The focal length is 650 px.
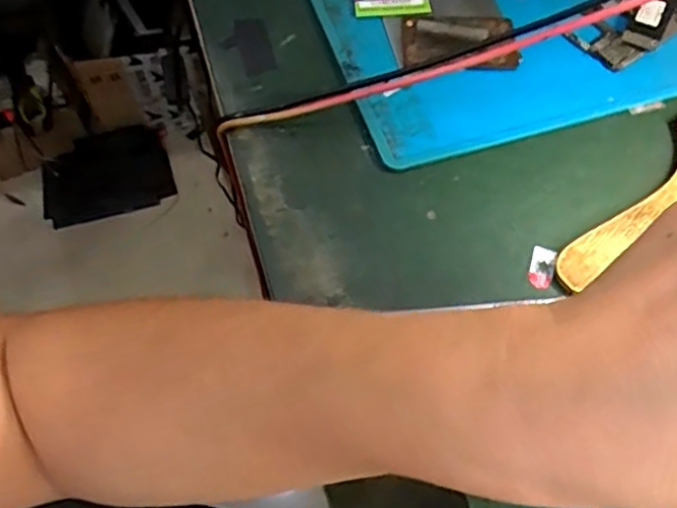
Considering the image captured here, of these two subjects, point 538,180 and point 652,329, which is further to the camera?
point 538,180

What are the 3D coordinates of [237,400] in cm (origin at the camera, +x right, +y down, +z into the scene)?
(-3.0, 4.3, 19.8)

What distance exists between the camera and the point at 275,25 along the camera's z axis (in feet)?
1.15

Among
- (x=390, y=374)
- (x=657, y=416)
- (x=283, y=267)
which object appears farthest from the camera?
(x=283, y=267)

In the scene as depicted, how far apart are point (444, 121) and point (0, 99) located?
99.9 cm

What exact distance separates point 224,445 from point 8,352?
0.10 metres

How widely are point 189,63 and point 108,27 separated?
23.0cm

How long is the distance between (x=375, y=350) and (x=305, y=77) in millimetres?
198

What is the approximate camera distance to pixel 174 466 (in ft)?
0.70

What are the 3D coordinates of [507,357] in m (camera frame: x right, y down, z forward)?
(0.042, 0.025, 0.160)

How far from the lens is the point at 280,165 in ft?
1.03

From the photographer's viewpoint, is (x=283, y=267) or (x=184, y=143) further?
(x=184, y=143)

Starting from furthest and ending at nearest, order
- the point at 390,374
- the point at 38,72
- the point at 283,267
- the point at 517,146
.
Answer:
1. the point at 38,72
2. the point at 517,146
3. the point at 283,267
4. the point at 390,374

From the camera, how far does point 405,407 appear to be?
0.17 m

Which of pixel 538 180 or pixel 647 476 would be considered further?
pixel 538 180

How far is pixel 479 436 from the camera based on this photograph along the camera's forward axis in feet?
0.51

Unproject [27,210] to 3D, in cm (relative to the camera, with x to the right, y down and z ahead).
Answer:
(-54.3, -7.7, 116.8)

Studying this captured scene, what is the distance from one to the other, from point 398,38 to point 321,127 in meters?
0.07

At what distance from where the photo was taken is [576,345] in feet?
0.51

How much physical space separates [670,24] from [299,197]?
0.23 meters

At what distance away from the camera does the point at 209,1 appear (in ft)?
1.18

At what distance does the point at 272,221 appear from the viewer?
297mm

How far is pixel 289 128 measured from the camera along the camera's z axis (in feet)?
1.05
